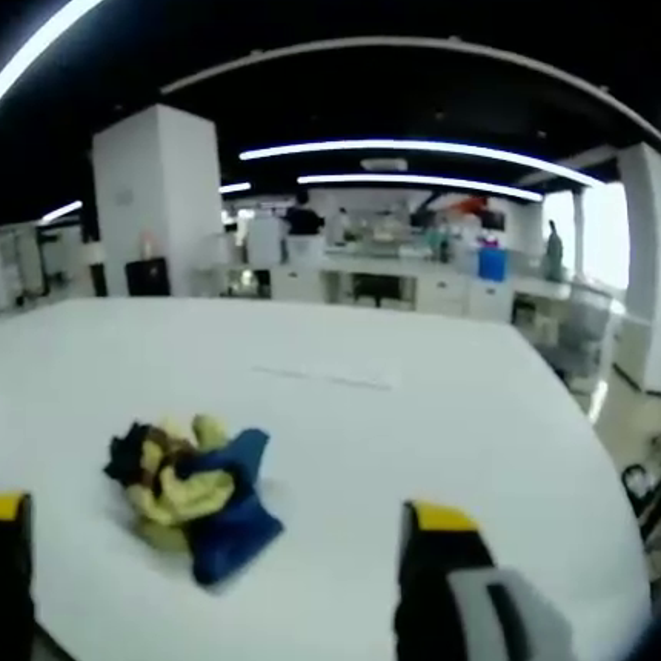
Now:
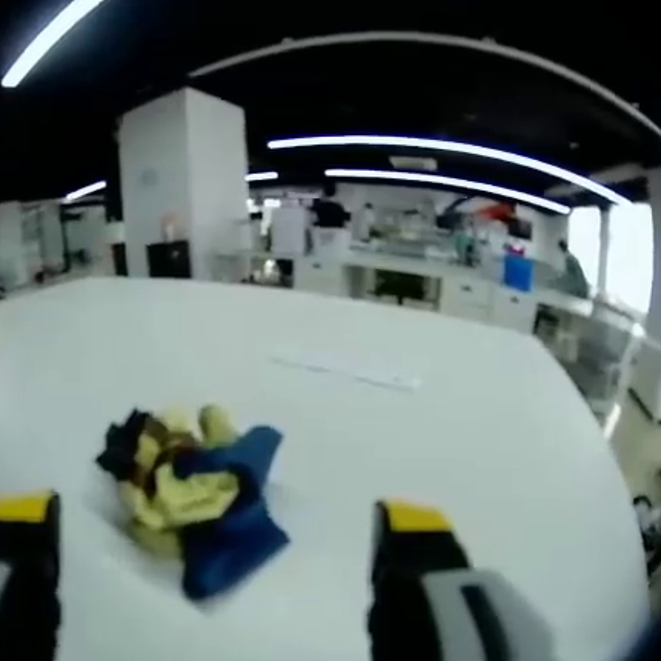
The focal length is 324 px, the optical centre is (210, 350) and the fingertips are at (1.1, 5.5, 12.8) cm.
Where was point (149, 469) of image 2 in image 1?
[154, 473]
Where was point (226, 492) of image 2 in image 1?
[223, 489]
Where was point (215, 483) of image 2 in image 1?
[213, 481]
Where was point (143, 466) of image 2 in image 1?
[149, 470]
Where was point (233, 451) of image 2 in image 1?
[226, 453]
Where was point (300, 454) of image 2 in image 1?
[288, 452]
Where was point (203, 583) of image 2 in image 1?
[211, 570]
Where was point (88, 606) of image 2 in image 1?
[105, 599]
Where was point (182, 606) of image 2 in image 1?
[193, 592]
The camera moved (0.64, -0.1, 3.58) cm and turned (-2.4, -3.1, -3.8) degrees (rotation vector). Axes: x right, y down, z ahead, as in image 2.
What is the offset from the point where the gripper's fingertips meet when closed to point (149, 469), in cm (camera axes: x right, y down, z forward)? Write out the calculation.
In image 1: (154, 473)
Lens distortion: too large to triangulate
Depth ~ 25.9 cm
Right of the camera ~ -5.1 cm
Down from the camera ~ 10.1 cm
From the fingertips = (right, down, depth) - fingertips = (-5.1, 10.1, 25.9) - (1.1, 5.5, 12.8) = (-6.2, 4.6, 13.1) cm
Would the fingertips close on that exact spot? no
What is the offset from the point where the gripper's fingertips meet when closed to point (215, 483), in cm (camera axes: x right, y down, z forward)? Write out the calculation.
In image 1: (213, 481)
Lens distortion: small
With the camera's turn undone = (213, 481) rotated by (2.4, 3.1, 3.8) degrees = (222, 466)
Parallax in y = 466 - 483 = -17 px
Pixels from centre = 466 - 350 = 116 px
Depth = (focal length * move down - pixels from centre * move ahead) / parallax = (324 * (-0.1) - 116 * 3.58) / (-17) = (-32.4 - 415.28) / (-17) = -447.68 / (-17) = 26.3 cm
Right of the camera ~ 0.5 cm
Down from the camera ~ 11.5 cm
From the fingertips = (right, down, depth) - fingertips = (0.5, 11.5, 26.3) - (1.1, 5.5, 12.8) = (-0.6, 6.0, 13.5) cm
Would the fingertips close on that exact spot? no
